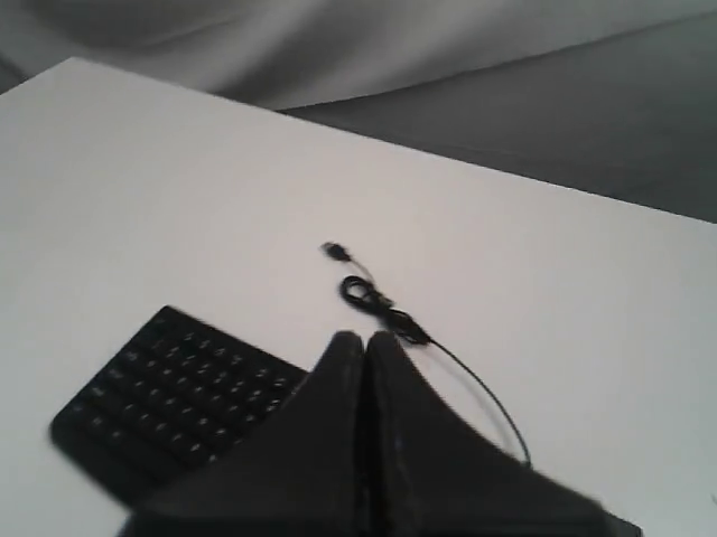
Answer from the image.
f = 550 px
Q1. from the fingertips, is the keyboard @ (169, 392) under 20 centimeters away
(yes/no)
A1. no

